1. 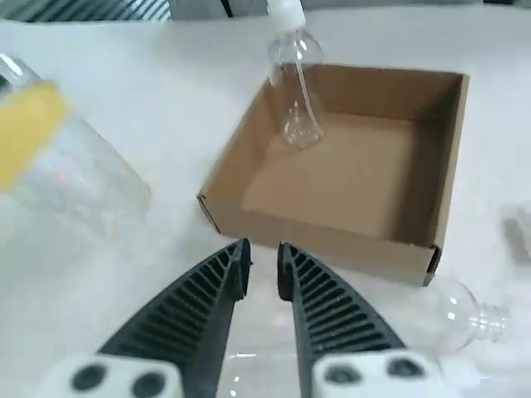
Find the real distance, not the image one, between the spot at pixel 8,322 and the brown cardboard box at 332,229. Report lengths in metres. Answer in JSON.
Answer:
{"value_m": 0.258}
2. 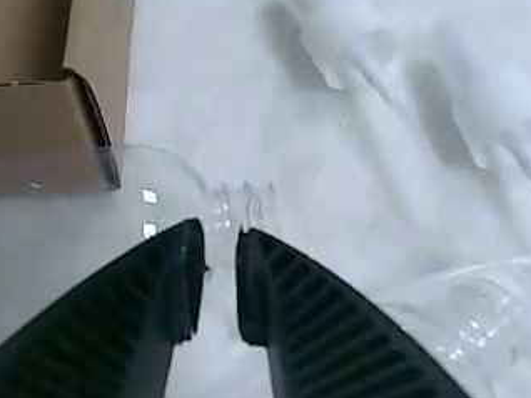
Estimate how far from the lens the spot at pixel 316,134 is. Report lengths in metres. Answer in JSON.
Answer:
{"value_m": 0.225}
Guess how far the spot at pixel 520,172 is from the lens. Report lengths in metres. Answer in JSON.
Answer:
{"value_m": 0.220}
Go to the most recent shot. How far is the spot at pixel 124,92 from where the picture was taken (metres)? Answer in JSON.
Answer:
{"value_m": 0.219}
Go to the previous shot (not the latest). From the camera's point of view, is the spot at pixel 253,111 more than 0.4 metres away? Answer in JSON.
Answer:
{"value": false}
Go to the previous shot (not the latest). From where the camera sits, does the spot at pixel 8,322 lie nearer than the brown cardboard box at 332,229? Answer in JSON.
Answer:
{"value": false}
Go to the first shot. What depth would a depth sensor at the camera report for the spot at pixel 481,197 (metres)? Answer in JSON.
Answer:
{"value_m": 0.286}
